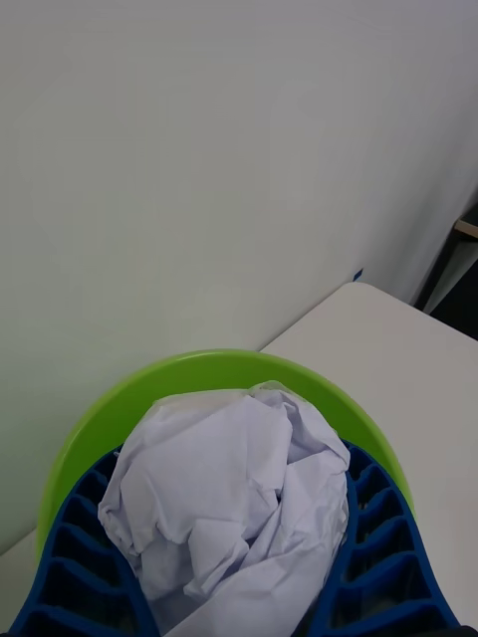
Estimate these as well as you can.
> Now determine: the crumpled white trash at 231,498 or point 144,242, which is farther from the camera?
point 144,242
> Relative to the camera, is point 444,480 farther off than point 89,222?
Yes
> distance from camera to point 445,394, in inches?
19.8
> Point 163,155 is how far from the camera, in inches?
10.1
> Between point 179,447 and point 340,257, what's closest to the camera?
point 179,447
